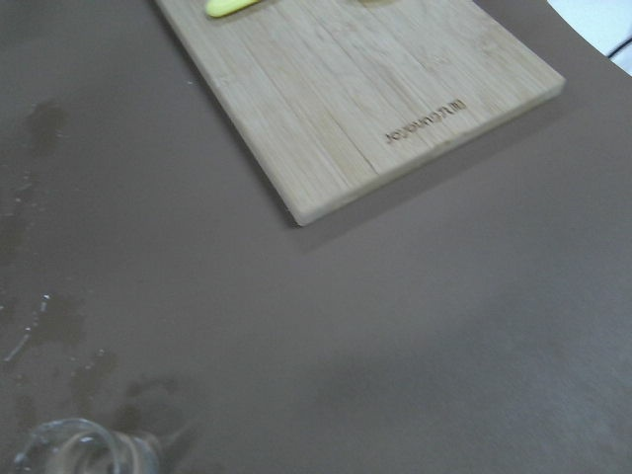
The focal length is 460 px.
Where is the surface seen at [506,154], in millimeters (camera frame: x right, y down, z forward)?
(143, -61, 346)

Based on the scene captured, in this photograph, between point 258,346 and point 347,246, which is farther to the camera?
point 347,246

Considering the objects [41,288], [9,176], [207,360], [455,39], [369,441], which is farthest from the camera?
[455,39]

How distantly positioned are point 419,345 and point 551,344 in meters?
0.081

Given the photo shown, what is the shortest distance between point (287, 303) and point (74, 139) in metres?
0.225

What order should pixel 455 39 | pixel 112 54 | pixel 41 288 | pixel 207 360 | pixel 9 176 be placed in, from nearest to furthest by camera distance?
1. pixel 207 360
2. pixel 41 288
3. pixel 9 176
4. pixel 455 39
5. pixel 112 54

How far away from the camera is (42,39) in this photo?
16.70 inches

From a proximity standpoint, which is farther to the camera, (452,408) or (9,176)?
(9,176)

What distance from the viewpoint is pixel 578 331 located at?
0.930 feet

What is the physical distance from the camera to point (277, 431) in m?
0.262

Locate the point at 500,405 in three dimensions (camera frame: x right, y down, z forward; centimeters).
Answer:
(10.6, 9.9, 26.5)

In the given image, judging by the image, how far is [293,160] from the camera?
328mm

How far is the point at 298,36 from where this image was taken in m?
0.388

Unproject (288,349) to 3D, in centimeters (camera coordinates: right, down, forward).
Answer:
(-1.8, 7.1, 28.4)

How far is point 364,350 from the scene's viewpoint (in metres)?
0.282

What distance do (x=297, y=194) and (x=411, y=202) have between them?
83 mm

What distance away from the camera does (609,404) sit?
0.864 feet

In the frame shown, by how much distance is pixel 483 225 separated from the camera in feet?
1.047

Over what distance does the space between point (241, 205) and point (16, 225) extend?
16.4 cm

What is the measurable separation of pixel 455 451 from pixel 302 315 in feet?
0.386

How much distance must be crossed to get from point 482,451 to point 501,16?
0.361m

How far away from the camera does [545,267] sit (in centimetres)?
30.4

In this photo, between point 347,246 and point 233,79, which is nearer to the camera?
point 347,246
